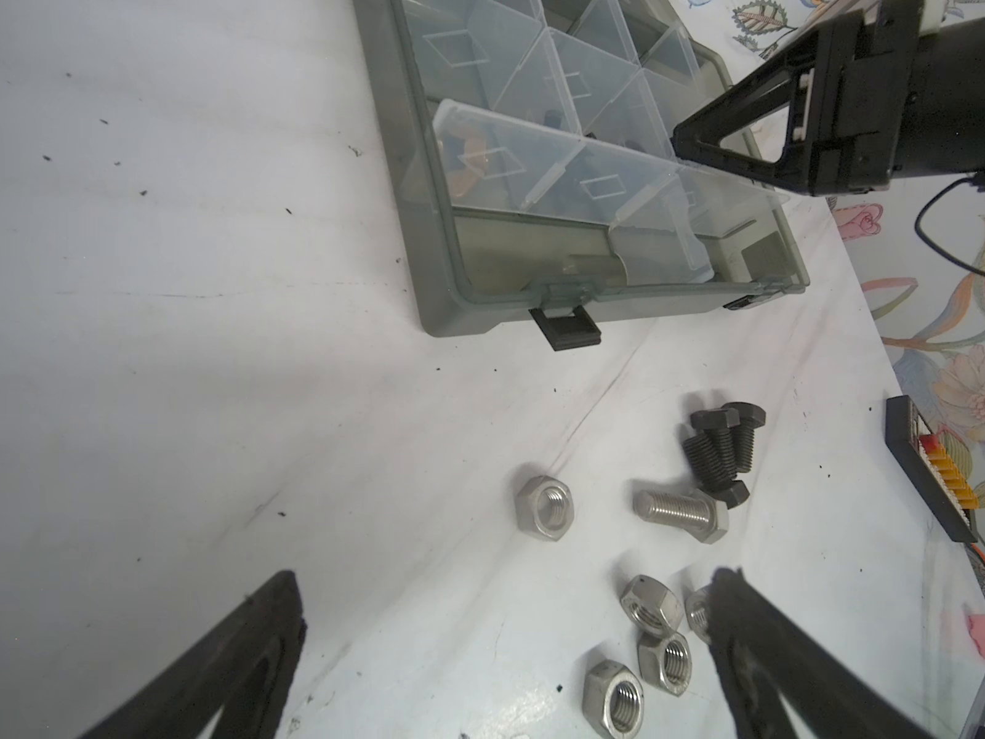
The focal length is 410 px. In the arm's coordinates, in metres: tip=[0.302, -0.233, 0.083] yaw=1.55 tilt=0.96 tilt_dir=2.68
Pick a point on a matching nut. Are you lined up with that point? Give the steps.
Matching nut: pixel (649, 604)
Spot straight below the gripper: (399, 573)
Error right in the picture ≈ 0.113 m
Error up in the picture ≈ -0.017 m
Picture right, in the arm's axes = (cos(yaw), sin(yaw)) = (cos(1.55), sin(1.55)) = (0.021, 1.000)
Picture up, in the arm's axes = (-sin(yaw), cos(yaw)) = (-1.000, 0.021)
Move = error right · picture right + error up · picture up = 0.113 · (0.021, 1.000) + (-0.017) · (-1.000, 0.021) = (0.019, 0.113) m
Goal = tip + move = (0.302, -0.233) + (0.019, 0.113) = (0.321, -0.120) m
Length of the move = √(0.019² + 0.113²) = 0.115 m
Lined up (within 0.02 m)? 0.115 ≥ 0.02, so no
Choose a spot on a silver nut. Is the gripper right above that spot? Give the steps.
Silver nut: pixel (612, 699)
Spot straight below the gripper: (399, 573)
Error right in the picture ≈ 0.095 m
Error up in the picture ≈ -0.049 m
Picture right, in the arm's axes = (cos(yaw), sin(yaw)) = (cos(1.55), sin(1.55)) = (0.021, 1.000)
Picture up, in the arm's axes = (-sin(yaw), cos(yaw)) = (-1.000, 0.021)
Move = error right · picture right + error up · picture up = 0.095 · (0.021, 1.000) + (-0.049) · (-1.000, 0.021) = (0.051, 0.094) m
Goal = tip + move = (0.302, -0.233) + (0.051, 0.094) = (0.353, -0.139) m
Length of the move = √(0.051² + 0.094²) = 0.107 m
Lined up (within 0.02 m)? 0.107 ≥ 0.02, so no
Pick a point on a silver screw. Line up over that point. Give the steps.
Silver screw: pixel (699, 514)
Spot straight below the gripper: (399, 573)
Error right in the picture ≈ 0.157 m
Error up in the picture ≈ 0.020 m
Picture right, in the arm's axes = (cos(yaw), sin(yaw)) = (cos(1.55), sin(1.55)) = (0.021, 1.000)
Picture up, in the arm's axes = (-sin(yaw), cos(yaw)) = (-1.000, 0.021)
Move = error right · picture right + error up · picture up = 0.157 · (0.021, 1.000) + 0.020 · (-1.000, 0.021) = (-0.017, 0.157) m
Goal = tip + move = (0.302, -0.233) + (-0.017, 0.157) = (0.285, -0.076) m
Length of the move = √((-0.017)² + 0.157²) = 0.158 m
Lined up to begin with (within 0.02 m)? 0.158 ≥ 0.02, so no
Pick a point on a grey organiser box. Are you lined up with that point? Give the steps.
Grey organiser box: pixel (563, 226)
Spot straight below the gripper: (399, 573)
Error right in the picture ≈ 0.085 m
Error up in the picture ≈ 0.175 m
Picture right, in the arm's axes = (cos(yaw), sin(yaw)) = (cos(1.55), sin(1.55)) = (0.021, 1.000)
Picture up, in the arm's axes = (-sin(yaw), cos(yaw)) = (-1.000, 0.021)
Move = error right · picture right + error up · picture up = 0.085 · (0.021, 1.000) + 0.175 · (-1.000, 0.021) = (-0.173, 0.089) m
Goal = tip + move = (0.302, -0.233) + (-0.173, 0.089) = (0.129, -0.144) m
Length of the move = √((-0.173)² + 0.089²) = 0.195 m
Lined up (within 0.02 m)? 0.195 ≥ 0.02, so no
